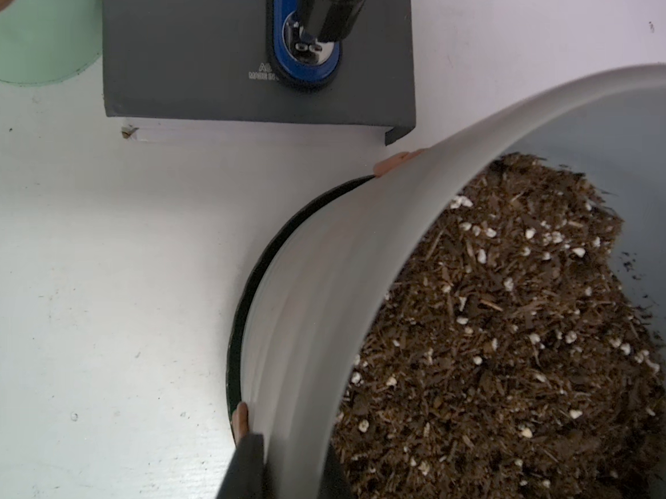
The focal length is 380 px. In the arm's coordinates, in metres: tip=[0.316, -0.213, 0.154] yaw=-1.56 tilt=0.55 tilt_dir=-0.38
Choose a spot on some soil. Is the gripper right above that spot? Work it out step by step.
Soil: pixel (501, 440)
Where the gripper would land: (234, 331)
Offset right in the image ≈ 0.095 m
Offset up in the image ≈ -0.024 m
Image right, in the arm's axes = (cos(yaw), sin(yaw)) = (cos(-1.56), sin(-1.56)) = (0.011, -1.000)
Image up, in the arm's axes = (-sin(yaw), cos(yaw)) = (1.000, 0.011)
Move = offset right × image right + offset up × image up = 0.095 × (0.011, -1.000) + (-0.024) × (1.000, 0.011) = (-0.023, -0.095) m
Goal = tip + move = (0.316, -0.213) + (-0.023, -0.095) = (0.293, -0.308) m
Length of the move = √((-0.023)² + (-0.095)²) = 0.098 m
Lined up (within 0.02 m)? 0.098 ≥ 0.02, so no
